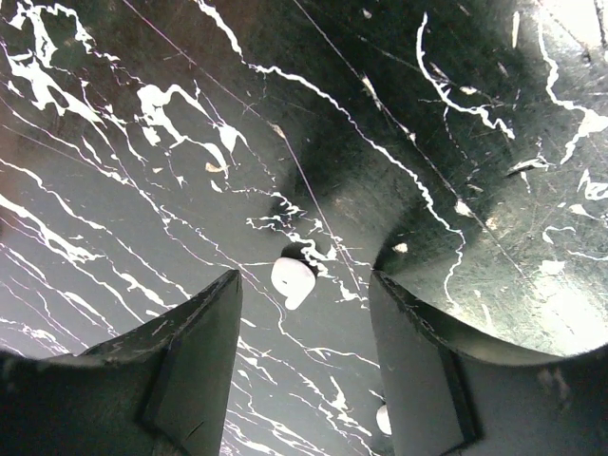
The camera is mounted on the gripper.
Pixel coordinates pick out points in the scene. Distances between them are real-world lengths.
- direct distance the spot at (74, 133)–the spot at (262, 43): 9.8 centimetres
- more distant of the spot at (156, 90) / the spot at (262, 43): the spot at (156, 90)
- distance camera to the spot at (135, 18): 11.5 centimetres
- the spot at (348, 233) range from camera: 14.1 centimetres
